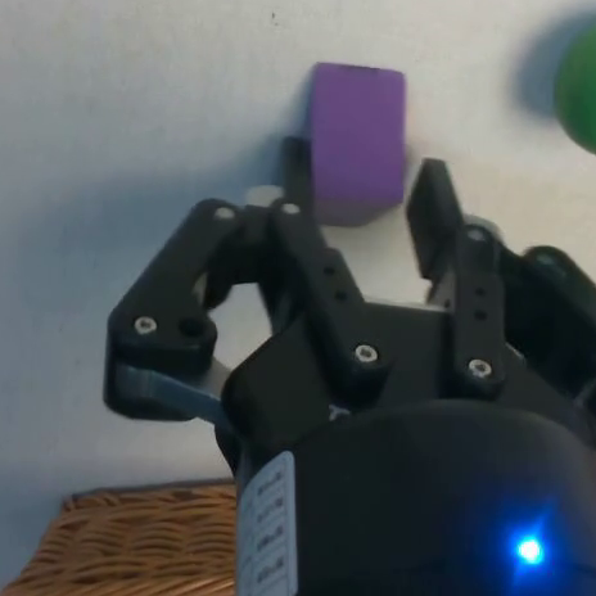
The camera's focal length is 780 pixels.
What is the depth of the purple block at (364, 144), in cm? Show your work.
True size: about 2.8 cm
Edges: (312, 144), (403, 144)
Apparent size = 403 - 312 = 91 px
Depth = focal length * true size / apparent size = 780 * 2.8 / 91 = 24.0 cm
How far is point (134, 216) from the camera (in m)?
0.266
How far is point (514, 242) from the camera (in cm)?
28.5
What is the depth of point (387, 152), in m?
0.233
